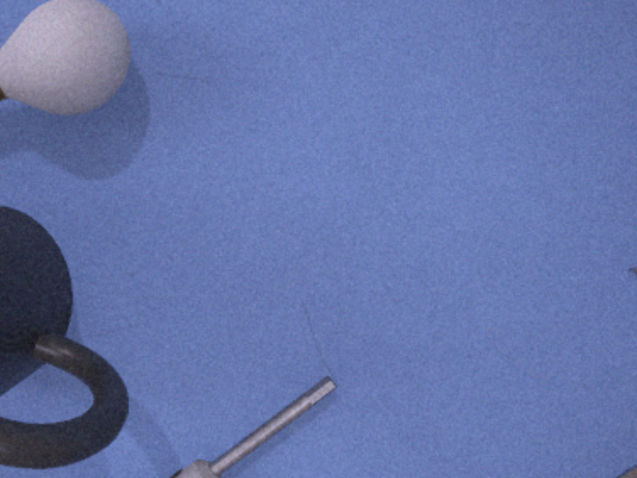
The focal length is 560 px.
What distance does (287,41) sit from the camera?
7.22 inches

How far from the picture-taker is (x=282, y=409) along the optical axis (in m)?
0.189

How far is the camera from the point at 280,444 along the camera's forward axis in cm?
18.9

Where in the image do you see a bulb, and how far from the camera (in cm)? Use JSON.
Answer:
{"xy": [53, 61], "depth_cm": 14.0}

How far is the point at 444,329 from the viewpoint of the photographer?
0.193 m

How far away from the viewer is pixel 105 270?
181 millimetres

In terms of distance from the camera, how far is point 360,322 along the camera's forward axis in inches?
7.48
